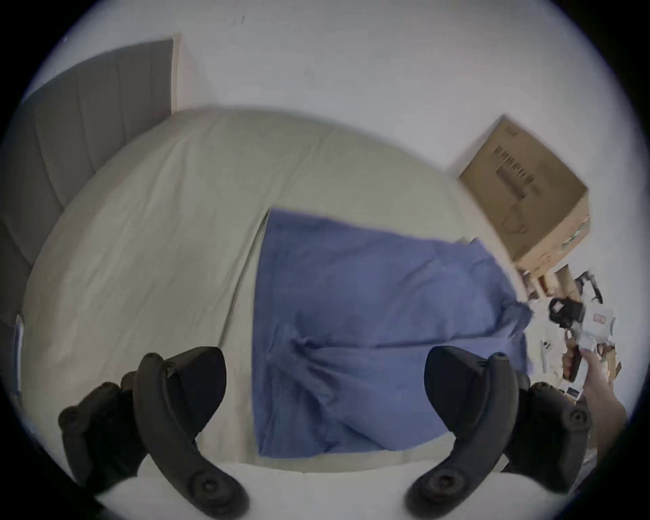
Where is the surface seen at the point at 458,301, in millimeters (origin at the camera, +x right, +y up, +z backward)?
(260, -80, -312)

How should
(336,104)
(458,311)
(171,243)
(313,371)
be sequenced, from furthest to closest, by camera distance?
(336,104) > (458,311) > (171,243) > (313,371)

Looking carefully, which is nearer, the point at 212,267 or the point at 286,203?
the point at 212,267

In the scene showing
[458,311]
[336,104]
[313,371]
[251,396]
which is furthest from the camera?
[336,104]

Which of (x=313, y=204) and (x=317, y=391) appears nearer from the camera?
(x=317, y=391)

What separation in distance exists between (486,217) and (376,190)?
69.9cm

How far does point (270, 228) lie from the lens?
0.904 ft

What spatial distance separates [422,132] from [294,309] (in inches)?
37.47

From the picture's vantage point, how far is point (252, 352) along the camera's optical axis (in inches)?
7.15

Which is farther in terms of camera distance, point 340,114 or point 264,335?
point 340,114

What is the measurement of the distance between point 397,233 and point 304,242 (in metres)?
0.19

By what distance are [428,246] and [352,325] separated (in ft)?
0.84

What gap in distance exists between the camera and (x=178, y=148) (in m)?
0.34

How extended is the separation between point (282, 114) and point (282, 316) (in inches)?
29.08

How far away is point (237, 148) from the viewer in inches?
14.89

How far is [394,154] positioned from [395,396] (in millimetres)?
747

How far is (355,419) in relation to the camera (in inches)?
6.38

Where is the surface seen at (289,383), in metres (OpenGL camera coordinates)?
(-0.037, -0.128, -0.173)

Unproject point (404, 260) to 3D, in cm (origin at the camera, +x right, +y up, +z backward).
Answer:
(14.0, 0.1, -32.3)

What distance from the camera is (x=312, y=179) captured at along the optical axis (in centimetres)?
37.5

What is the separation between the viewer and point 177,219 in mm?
237

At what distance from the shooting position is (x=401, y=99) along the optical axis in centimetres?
57.9

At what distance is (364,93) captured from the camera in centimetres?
57.5
